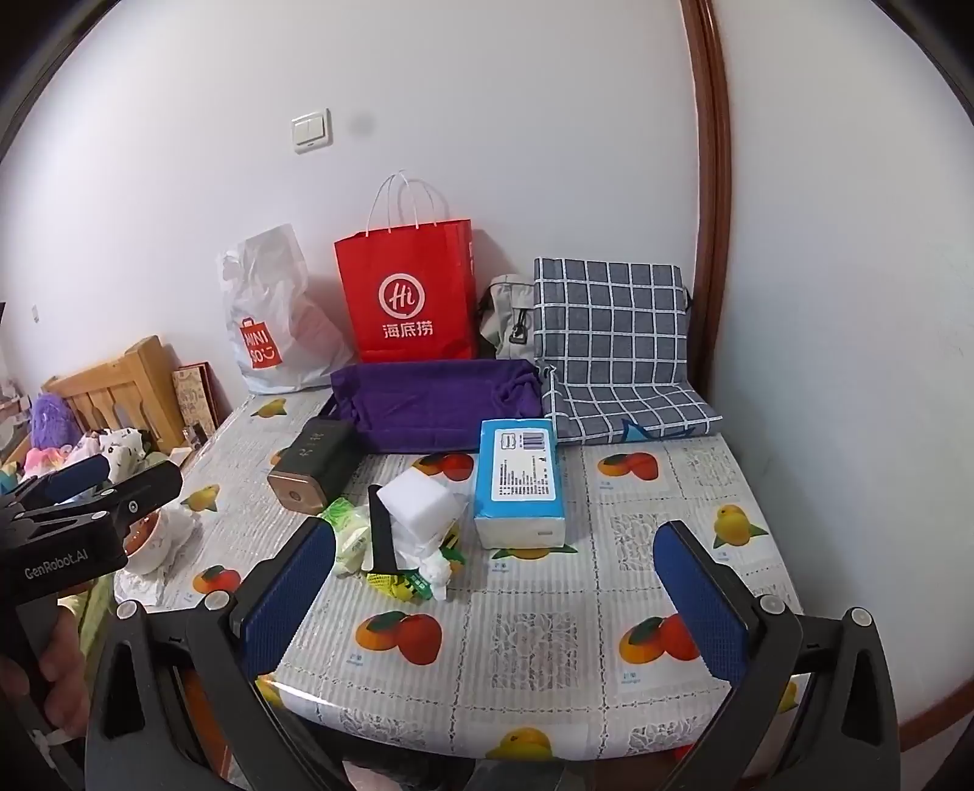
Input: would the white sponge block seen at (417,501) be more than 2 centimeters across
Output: yes
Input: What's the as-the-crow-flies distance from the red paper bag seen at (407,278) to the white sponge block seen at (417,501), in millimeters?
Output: 431 millimeters
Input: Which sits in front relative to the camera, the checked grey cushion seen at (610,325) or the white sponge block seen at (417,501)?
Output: the white sponge block
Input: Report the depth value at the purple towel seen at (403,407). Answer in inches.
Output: 24.0 inches
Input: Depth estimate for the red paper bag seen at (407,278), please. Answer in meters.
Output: 0.613 meters
